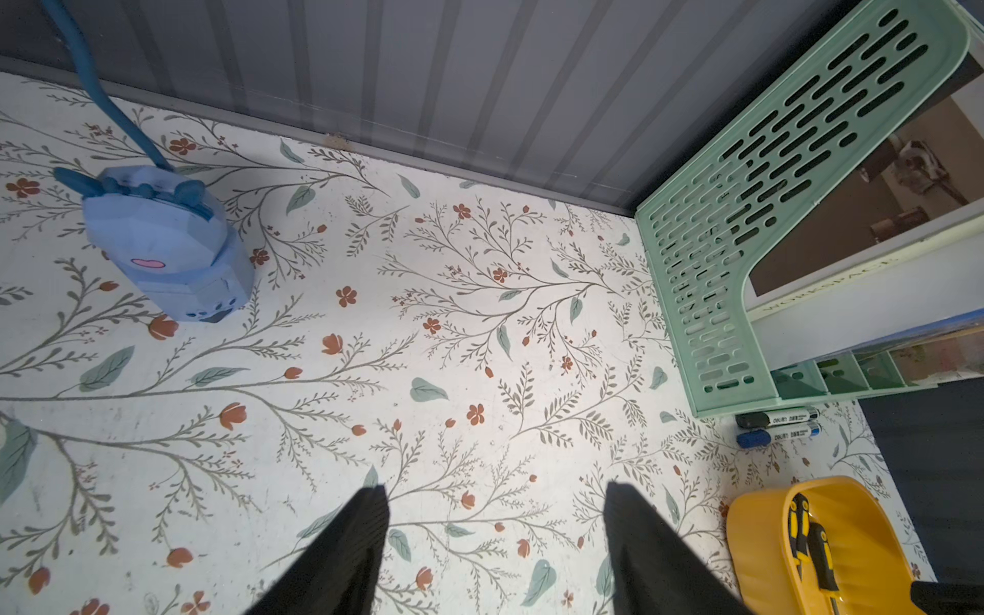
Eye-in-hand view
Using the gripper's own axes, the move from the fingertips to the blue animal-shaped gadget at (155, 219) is 162 mm left, 49 mm up and 104 mm forward.
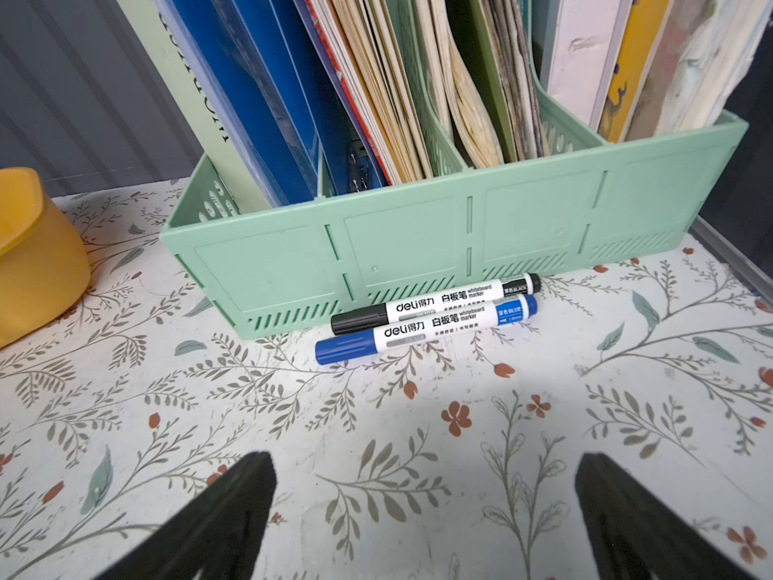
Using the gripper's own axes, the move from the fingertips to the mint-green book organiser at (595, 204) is 104 mm right, 39 mm up and 142 mm forward.
